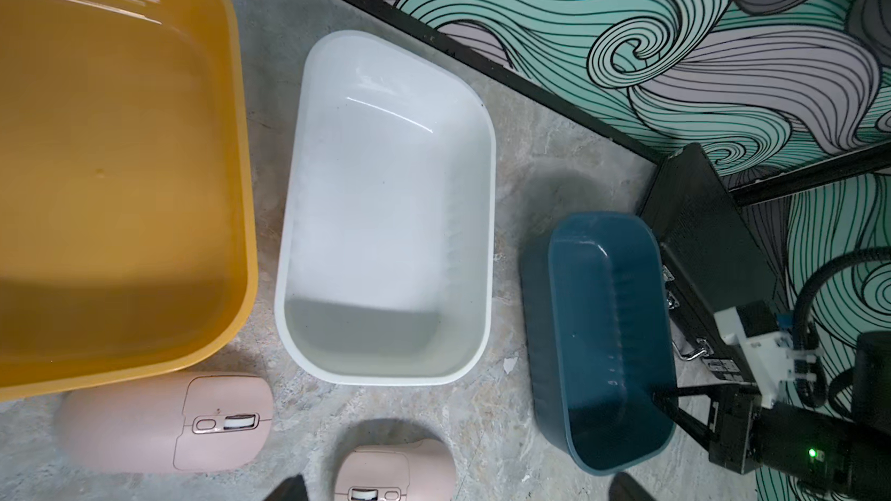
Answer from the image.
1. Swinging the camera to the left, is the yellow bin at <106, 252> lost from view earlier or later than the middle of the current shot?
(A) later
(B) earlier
A
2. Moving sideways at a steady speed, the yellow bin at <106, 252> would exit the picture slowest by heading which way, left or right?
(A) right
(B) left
A
